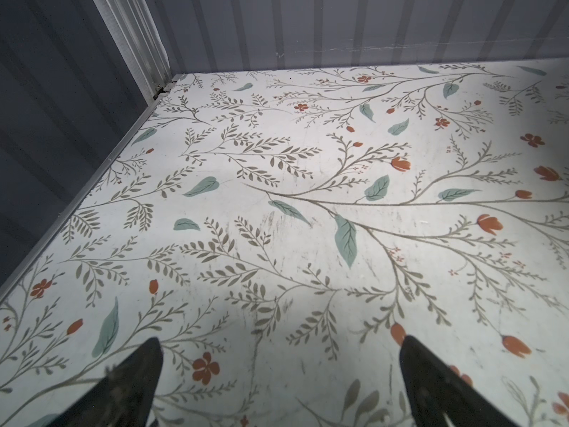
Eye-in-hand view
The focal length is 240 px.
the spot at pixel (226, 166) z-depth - 0.23 m
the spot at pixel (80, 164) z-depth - 0.30 m
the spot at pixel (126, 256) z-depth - 0.18 m
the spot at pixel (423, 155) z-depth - 0.21 m
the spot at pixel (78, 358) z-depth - 0.14 m
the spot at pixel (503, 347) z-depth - 0.13 m
